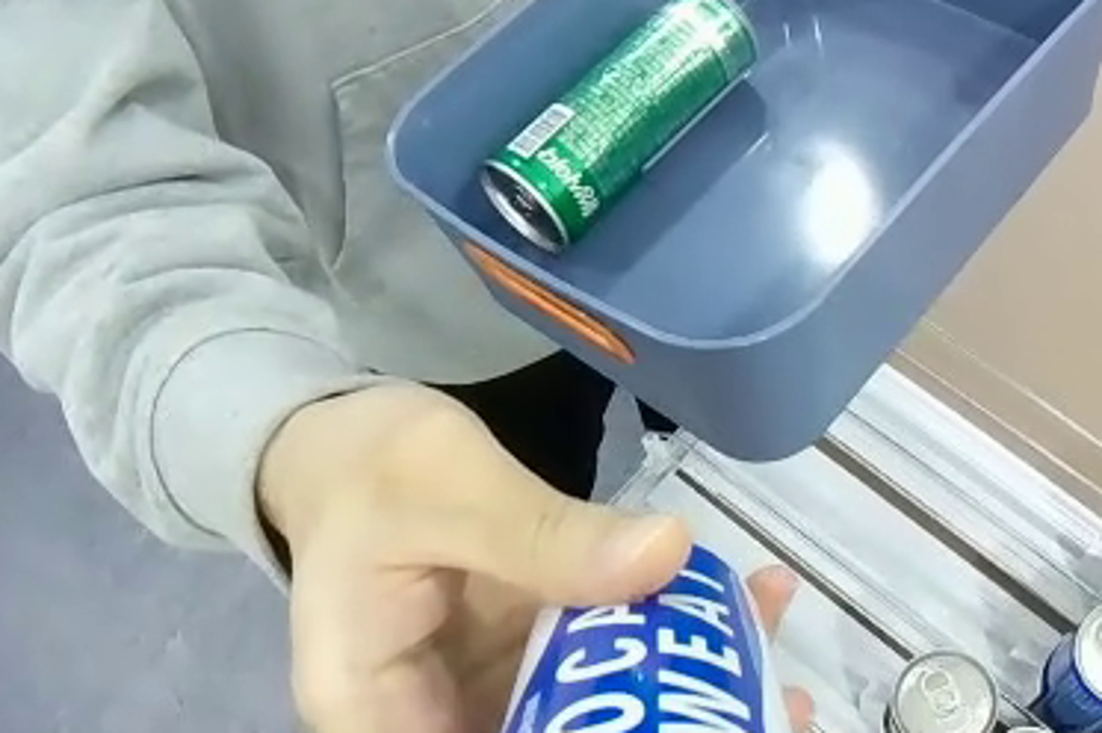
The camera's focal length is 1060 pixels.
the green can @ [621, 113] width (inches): 1.9
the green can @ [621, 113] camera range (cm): 42.7
